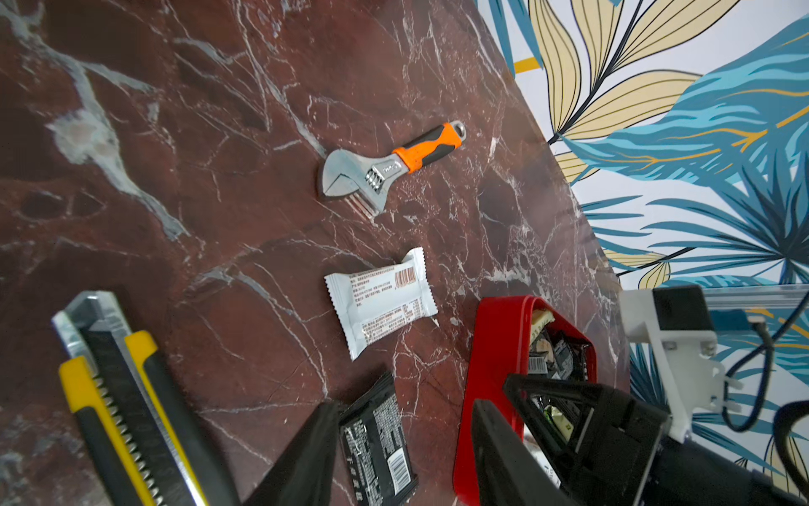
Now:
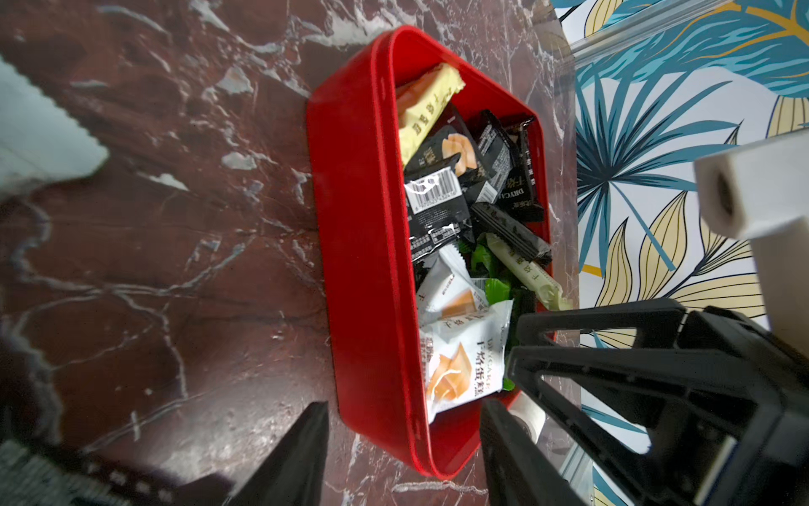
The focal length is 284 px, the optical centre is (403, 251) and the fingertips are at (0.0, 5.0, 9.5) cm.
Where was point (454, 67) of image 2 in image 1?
[551, 311]
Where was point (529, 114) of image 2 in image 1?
[587, 341]
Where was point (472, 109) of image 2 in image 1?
[552, 327]
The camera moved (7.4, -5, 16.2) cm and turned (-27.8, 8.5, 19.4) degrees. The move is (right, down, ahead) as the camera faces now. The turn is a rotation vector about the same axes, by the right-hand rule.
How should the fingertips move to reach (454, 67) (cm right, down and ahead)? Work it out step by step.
Match in image 1: (551, 311)
Lens distortion: small, but non-square pixels can throw off triangulation
Depth by eye ≈ 14.8 cm
Right of the camera ≈ 2.7 cm
Down from the camera ≈ -9.0 cm
Offset = (right, down, depth) - fingertips = (2.7, -9.0, 14.8) - (0.0, 5.0, 9.5) = (2.7, -14.0, 5.3) cm
Between the fingers? no
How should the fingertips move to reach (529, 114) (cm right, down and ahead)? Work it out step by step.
Match in image 1: (587, 341)
Lens distortion: small, but non-square pixels can throw off triangulation
Depth by eye ≈ 22.5 cm
Right of the camera ≈ 10.0 cm
Down from the camera ≈ -10.2 cm
Offset = (right, down, depth) - fingertips = (10.0, -10.2, 22.5) - (0.0, 5.0, 9.5) = (10.0, -15.2, 13.0) cm
Between the fingers? no
